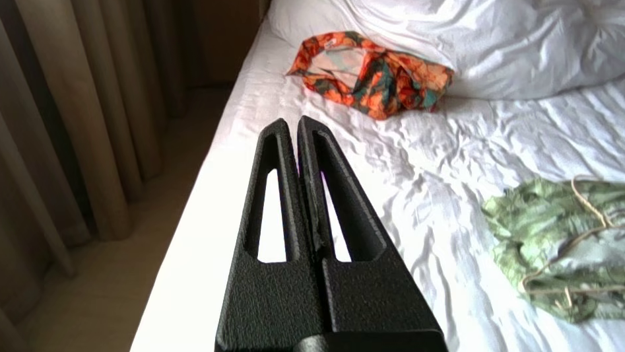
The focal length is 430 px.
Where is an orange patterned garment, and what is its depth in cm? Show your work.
Position in the image: (377, 79)
Opposite edges: (357, 109), (381, 46)
Apparent span = √((381 − 357)² + (109 − 46)²) = 67 px
Physical span ≈ 18.5 cm
Distance = focal length × physical span / apparent span = 430 × 18.5 / 67 = 118.7 cm
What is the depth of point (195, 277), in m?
0.744
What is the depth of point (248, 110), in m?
1.157
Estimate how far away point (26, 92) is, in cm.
98.1
